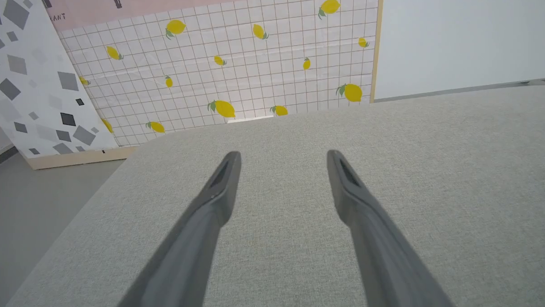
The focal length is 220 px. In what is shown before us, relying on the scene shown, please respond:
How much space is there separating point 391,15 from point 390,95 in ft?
1.30

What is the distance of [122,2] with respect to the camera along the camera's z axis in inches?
29.53

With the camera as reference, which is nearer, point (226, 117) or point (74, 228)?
point (74, 228)

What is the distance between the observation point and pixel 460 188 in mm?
254

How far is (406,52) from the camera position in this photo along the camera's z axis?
1053 mm

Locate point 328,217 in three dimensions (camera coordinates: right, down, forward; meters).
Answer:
(0.062, 0.072, 0.248)

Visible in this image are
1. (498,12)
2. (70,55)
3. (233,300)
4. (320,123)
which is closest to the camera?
(233,300)

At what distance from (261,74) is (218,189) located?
0.91 meters

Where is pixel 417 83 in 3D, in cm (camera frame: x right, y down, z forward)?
(78.6, -38.2, 114.5)

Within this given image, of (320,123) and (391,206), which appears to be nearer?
(391,206)

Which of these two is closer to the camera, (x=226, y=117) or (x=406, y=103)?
(x=406, y=103)

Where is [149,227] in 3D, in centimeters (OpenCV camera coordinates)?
(-15.4, 9.3, 27.8)

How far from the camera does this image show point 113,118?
3.295ft

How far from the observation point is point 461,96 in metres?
0.47

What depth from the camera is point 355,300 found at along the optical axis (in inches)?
7.37

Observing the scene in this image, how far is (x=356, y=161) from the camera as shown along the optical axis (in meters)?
0.31

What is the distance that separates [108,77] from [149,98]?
179 mm

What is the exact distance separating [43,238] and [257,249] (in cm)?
104.1

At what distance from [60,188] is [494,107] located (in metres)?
1.60

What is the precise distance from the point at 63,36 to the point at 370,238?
3.999 feet

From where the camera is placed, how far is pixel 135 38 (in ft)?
2.69

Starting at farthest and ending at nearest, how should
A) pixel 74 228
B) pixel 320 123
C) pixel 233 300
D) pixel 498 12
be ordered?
pixel 498 12 → pixel 320 123 → pixel 74 228 → pixel 233 300

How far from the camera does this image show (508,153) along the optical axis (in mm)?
286
